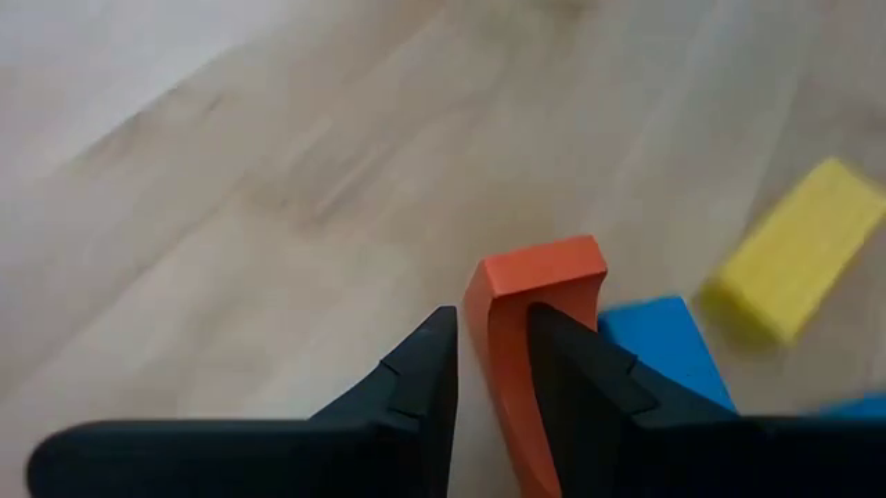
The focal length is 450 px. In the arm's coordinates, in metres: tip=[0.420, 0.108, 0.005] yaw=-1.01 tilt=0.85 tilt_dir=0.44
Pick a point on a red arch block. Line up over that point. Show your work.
Red arch block: at (532, 295)
Where the gripper would land: (487, 332)
Error right in the image ≈ 0.008 m
Error up in the image ≈ 0.005 m
Image right, in the arm's axes = (cos(yaw), sin(yaw)) = (cos(-1.01), sin(-1.01)) = (0.532, -0.847)
Image up, in the arm's axes = (-sin(yaw), cos(yaw)) = (0.847, 0.532)
Move = error right × image right + error up × image up = 0.008 × (0.532, -0.847) + 0.005 × (0.847, 0.532) = (0.008, -0.004) m
Goal = tip + move = (0.420, 0.108) + (0.008, -0.004) = (0.428, 0.104) m
Length of the move = √(0.008² + (-0.004)²) = 0.009 m
Lined up before moving (within 0.02 m)? 0.009 < 0.02, so yes
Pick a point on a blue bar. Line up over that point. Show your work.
Blue bar: at (669, 356)
Where the gripper would land: (487, 332)
Error right in the image ≈ 0.043 m
Error up in the image ≈ -0.006 m
Image right, in the arm's axes = (cos(yaw), sin(yaw)) = (cos(-1.01), sin(-1.01)) = (0.532, -0.847)
Image up, in the arm's axes = (-sin(yaw), cos(yaw)) = (0.847, 0.532)
Move = error right × image right + error up × image up = 0.043 × (0.532, -0.847) + (-0.006) × (0.847, 0.532) = (0.018, -0.040) m
Goal = tip + move = (0.420, 0.108) + (0.018, -0.040) = (0.438, 0.068) m
Length of the move = √(0.018² + (-0.040)²) = 0.044 m
Lined up before moving (within 0.02 m)? 0.044 ≥ 0.02, so no
